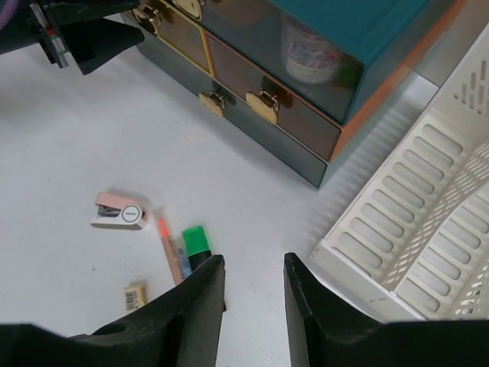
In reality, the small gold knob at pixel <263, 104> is 2.3cm wide.
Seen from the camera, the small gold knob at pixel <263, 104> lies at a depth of 33.3cm.
